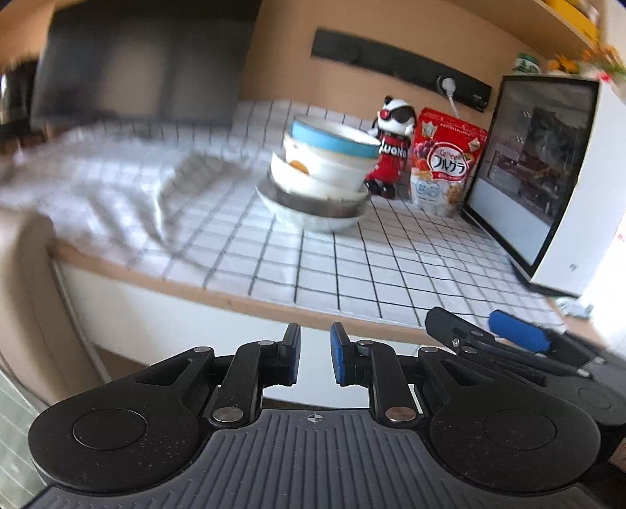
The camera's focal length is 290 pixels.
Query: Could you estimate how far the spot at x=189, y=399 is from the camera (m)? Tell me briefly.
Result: The z-distance from the camera to the spot at x=189, y=399 is 0.066 meters.
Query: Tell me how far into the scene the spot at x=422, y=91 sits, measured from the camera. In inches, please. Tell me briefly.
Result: Seen from the camera, the spot at x=422, y=91 lies at a depth of 25.6 inches.
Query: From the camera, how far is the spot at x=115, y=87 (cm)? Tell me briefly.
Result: The range from the camera to the spot at x=115, y=87 is 53.3 centimeters.
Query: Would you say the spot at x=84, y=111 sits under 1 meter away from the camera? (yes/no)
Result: Yes
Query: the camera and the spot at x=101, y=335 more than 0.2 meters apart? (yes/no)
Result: Yes
